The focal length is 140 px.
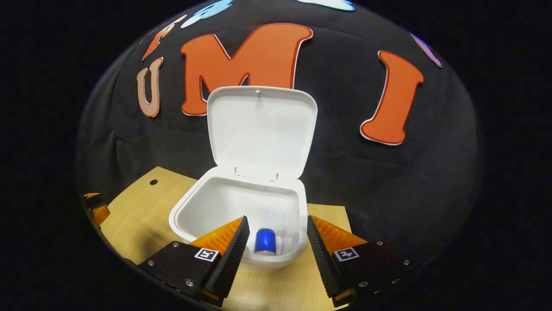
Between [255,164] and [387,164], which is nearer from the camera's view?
[255,164]

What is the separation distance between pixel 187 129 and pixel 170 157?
0.280m

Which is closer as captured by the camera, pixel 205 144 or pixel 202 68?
pixel 202 68

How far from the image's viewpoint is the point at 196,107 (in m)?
0.314

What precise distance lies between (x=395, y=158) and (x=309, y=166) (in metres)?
0.290

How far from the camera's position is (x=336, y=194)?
47.6cm

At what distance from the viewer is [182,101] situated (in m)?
0.307

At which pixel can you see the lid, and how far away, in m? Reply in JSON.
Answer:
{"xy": [261, 131], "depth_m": 0.219}

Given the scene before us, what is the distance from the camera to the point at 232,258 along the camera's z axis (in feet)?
0.226

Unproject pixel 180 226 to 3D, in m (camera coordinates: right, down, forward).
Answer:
(-0.162, 0.128, 0.163)

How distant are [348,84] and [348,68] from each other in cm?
4.4

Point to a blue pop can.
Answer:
(265, 241)

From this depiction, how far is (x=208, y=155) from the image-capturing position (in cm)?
45.3

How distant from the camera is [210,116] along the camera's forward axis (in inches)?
8.21

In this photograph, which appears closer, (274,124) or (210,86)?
(274,124)

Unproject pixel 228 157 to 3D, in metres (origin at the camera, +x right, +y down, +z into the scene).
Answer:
(-0.098, -0.005, 0.264)

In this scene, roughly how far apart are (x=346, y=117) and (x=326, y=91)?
85 mm

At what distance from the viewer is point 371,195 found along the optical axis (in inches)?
17.04

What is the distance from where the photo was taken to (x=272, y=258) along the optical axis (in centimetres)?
13.0
